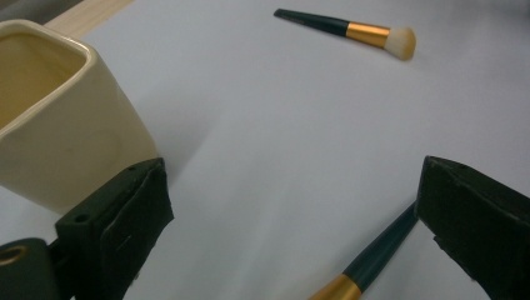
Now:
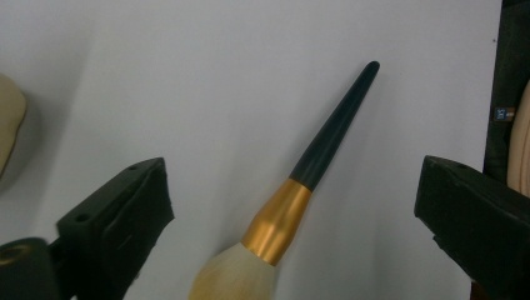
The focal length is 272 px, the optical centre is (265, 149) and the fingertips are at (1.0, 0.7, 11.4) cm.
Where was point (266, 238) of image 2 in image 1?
out of view
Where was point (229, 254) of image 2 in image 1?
out of view
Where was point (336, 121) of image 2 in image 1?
[391, 235]
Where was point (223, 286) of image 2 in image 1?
out of view
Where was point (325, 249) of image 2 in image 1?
out of view
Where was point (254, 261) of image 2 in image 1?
out of view
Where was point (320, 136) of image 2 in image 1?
[375, 244]
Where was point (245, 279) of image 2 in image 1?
out of view
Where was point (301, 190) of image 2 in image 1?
[353, 288]
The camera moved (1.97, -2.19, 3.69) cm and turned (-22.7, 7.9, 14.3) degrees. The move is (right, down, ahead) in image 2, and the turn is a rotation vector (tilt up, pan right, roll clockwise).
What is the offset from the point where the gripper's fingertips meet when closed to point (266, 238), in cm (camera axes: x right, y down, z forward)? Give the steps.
Match in image 1: out of view, so can't triangulate
Estimated depth: about 14.2 cm
Right of the camera = (x - centre x) * depth / focal length = (266 - 265) * 14.2 / 272 = 0.1 cm
Down from the camera = (y - centre y) * depth / focal length = (238 - 149) * 14.2 / 272 = 4.6 cm
Offset = (right, down, depth) - fingertips = (0.1, 4.6, 14.2) - (1.0, 0.7, 11.4) = (-0.9, 3.9, 2.8) cm
Between the fingers? no
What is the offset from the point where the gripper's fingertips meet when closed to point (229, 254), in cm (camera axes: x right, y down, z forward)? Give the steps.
Match in image 1: out of view, so can't triangulate
Estimated depth: about 14.2 cm
Right of the camera = (x - centre x) * depth / focal length = (229 - 265) * 14.2 / 272 = -1.9 cm
Down from the camera = (y - centre y) * depth / focal length = (254 - 149) * 14.2 / 272 = 5.5 cm
Offset = (right, down, depth) - fingertips = (-1.9, 5.5, 14.2) - (1.0, 0.7, 11.4) = (-2.9, 4.8, 2.8) cm
Between the fingers? no
